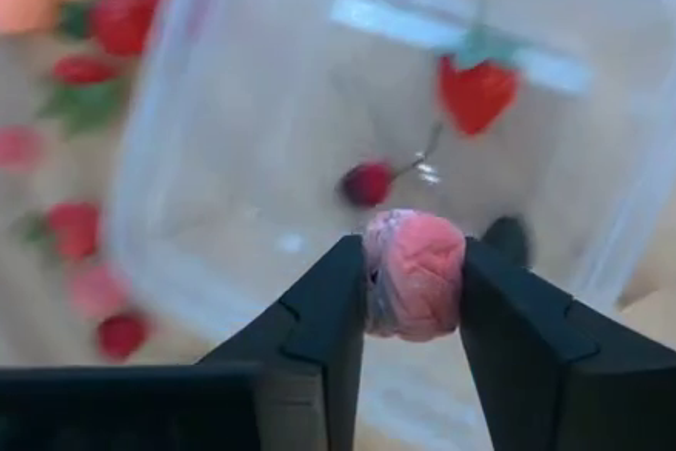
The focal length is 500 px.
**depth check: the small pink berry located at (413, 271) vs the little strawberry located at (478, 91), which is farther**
The little strawberry.

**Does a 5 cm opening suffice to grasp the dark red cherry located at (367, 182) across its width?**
Yes.

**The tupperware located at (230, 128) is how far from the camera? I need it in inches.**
10 in.

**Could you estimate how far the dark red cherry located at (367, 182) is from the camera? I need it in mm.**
221 mm.

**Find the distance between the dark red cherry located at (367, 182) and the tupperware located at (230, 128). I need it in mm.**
85 mm.

